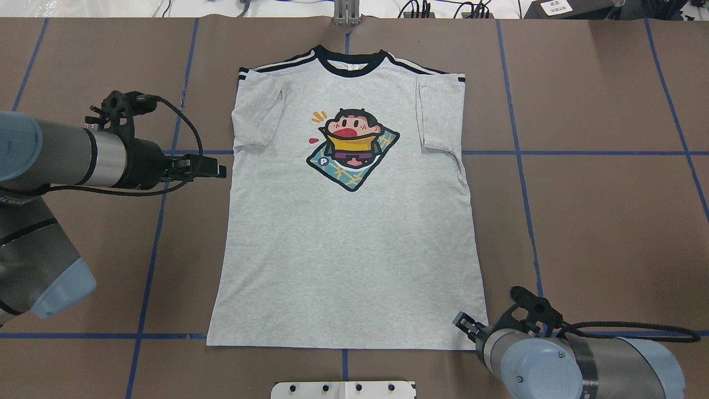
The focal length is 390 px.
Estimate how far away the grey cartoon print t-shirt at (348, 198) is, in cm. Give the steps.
Edge pixels: (226, 195), (469, 201)
Real size: about 53.7 cm
Size in pixels = sqrt((469 - 226)^2 + (201 - 195)^2) = 243 px
Depth = focal length * real size / size in pixels = 390 * 53.7 / 243 = 86.2 cm
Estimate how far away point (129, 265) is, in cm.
80.0
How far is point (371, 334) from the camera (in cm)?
75.8
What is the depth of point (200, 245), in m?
0.819
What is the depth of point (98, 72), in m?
0.974
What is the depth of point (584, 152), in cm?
90.8
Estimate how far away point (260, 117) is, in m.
0.924
